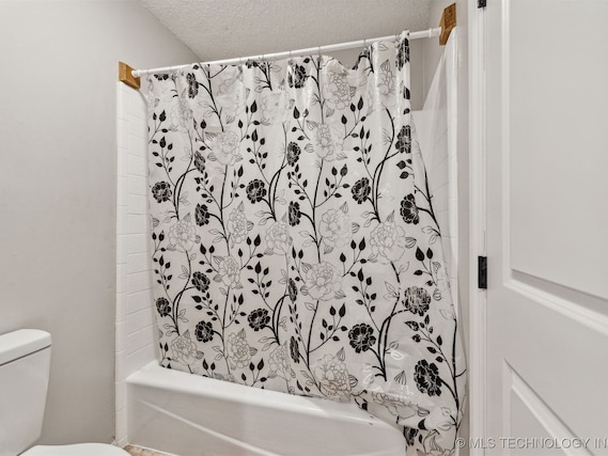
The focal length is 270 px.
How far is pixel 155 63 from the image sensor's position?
5.13ft

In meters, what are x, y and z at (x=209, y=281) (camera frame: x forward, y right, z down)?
(1.37, -0.47, 0.27)

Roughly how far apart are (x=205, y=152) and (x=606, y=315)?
1453mm

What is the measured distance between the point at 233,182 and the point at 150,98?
672mm

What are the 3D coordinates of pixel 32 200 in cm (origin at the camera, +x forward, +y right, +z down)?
(102, -101, -10)

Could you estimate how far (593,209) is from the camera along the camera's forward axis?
15.4 inches

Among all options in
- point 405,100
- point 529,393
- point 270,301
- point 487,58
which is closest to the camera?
point 529,393

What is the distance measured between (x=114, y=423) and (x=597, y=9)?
2.10m

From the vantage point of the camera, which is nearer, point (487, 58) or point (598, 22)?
point (598, 22)

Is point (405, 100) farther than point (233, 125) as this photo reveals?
No

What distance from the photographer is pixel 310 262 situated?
46.5 inches

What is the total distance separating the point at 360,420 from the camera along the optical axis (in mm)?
1110

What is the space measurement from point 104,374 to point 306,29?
2.15 metres

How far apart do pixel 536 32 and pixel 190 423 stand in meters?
1.84

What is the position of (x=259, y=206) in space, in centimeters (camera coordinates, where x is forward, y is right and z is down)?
(129, -21, -10)

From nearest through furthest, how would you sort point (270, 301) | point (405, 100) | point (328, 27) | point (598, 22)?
point (598, 22) < point (405, 100) < point (270, 301) < point (328, 27)

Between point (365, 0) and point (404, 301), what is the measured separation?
153cm

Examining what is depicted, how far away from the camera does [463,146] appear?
0.92m

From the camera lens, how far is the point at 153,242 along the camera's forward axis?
1.46 metres

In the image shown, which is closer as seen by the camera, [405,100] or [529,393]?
[529,393]

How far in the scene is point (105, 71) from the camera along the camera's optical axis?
1.30 metres

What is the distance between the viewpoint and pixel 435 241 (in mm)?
1044

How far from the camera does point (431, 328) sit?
1037 millimetres
